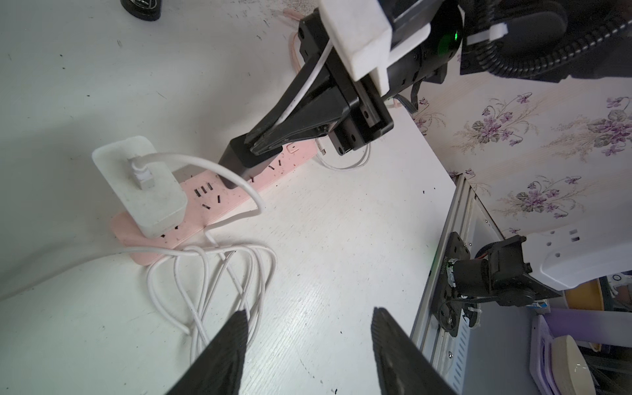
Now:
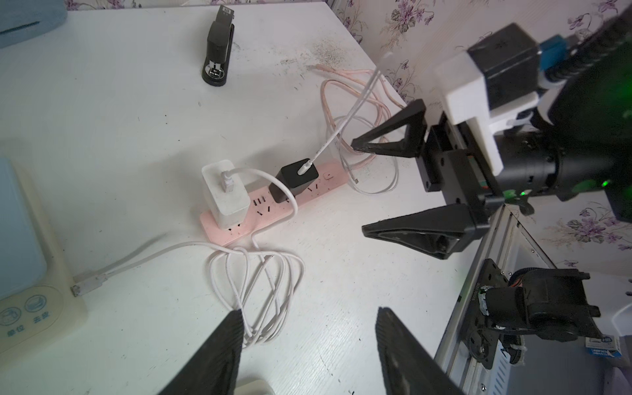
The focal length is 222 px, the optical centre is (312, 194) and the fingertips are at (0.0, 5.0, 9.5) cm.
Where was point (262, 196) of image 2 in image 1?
[207, 182]
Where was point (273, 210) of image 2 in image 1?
[225, 200]
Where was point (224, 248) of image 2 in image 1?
[170, 250]
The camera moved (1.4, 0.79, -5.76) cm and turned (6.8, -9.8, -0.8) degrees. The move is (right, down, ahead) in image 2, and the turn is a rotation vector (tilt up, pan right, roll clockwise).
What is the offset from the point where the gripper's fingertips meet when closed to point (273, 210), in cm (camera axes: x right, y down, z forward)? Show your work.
Same point in image 1: (225, 200)
Lens distortion: small, but non-square pixels can throw off triangulation
Estimated depth ≈ 29.5 cm
Right of the camera = (x - centre x) × depth / focal length = (273 - 312) × 29.5 / 222 = -5.2 cm
Down from the camera = (y - centre y) × depth / focal length = (210 - 194) × 29.5 / 222 = 2.1 cm
Offset = (right, down, depth) - fingertips = (-5.2, 2.1, 29.5) - (0.0, 5.0, 9.5) = (-5.2, -2.9, 20.0) cm
Would the fingertips close on that exact spot? no
